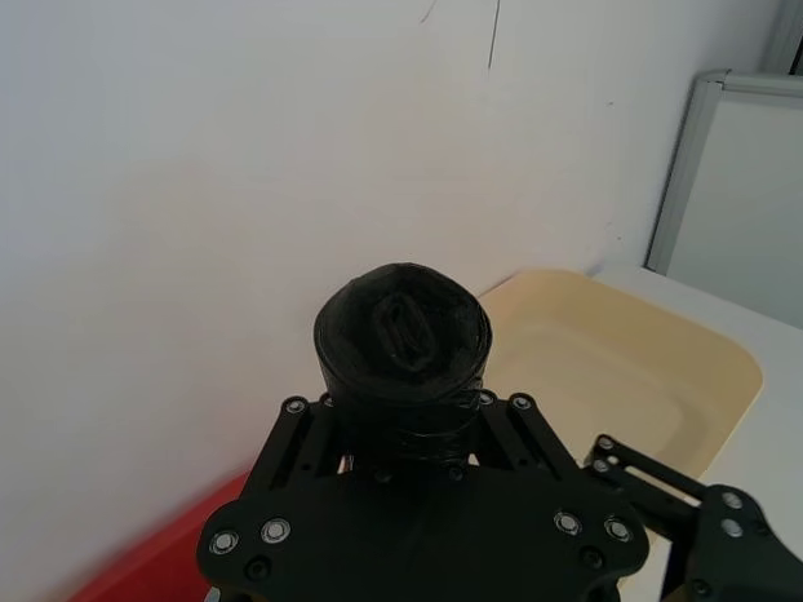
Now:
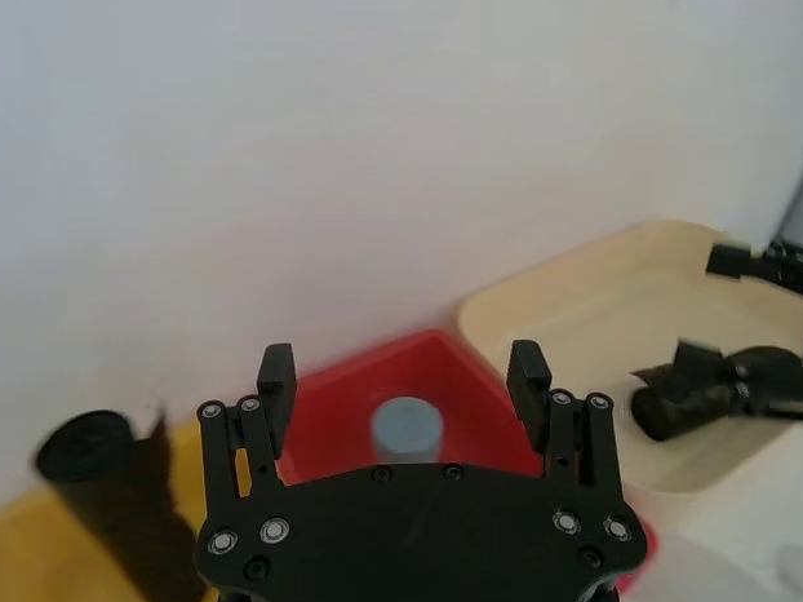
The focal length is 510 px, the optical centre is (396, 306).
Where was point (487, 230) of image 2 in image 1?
hidden
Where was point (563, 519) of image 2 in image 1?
on the gripper
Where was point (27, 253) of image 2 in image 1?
out of view
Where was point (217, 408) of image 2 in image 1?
on the gripper
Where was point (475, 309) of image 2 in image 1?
hidden
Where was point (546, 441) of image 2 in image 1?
on the gripper
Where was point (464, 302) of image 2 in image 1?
hidden
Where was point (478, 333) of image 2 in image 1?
hidden
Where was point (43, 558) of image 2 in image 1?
out of view
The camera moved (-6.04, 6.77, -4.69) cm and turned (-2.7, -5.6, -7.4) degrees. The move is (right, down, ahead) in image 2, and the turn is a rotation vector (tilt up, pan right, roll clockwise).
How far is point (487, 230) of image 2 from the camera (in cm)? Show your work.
In image 1: hidden, so can't triangulate
Depth by eye: about 49.7 cm
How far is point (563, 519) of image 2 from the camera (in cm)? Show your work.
In image 1: it moves with the camera, so can't triangulate
Depth by eye: about 10.1 cm
